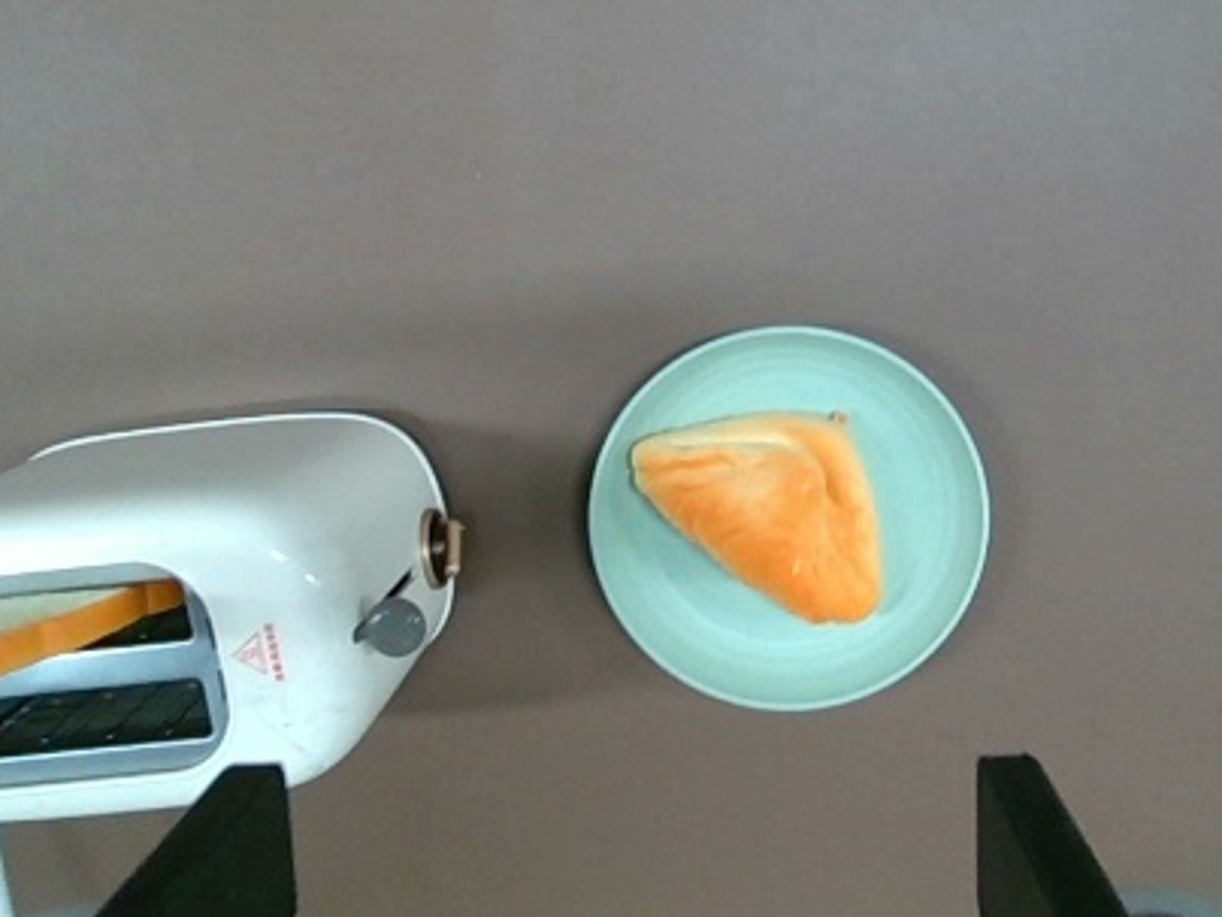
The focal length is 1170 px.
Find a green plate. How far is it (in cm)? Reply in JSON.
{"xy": [709, 627], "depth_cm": 60.8}
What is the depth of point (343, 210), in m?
0.588
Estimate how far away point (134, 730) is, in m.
0.484
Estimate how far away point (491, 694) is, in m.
0.628
